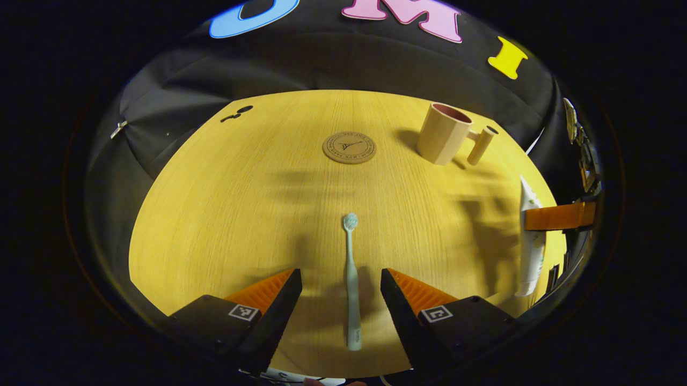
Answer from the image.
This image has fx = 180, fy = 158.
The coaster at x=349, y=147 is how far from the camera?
0.30 m
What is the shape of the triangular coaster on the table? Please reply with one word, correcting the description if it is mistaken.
Round
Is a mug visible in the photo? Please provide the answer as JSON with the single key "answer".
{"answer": "yes"}
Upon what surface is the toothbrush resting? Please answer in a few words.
On the wooden table.
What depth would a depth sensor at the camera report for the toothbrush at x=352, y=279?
0.16 m
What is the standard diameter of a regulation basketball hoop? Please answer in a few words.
18 inches (about 46 cm).
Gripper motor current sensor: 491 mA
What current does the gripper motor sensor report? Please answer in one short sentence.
The gripper motor sensor reports a current of 491 mA.
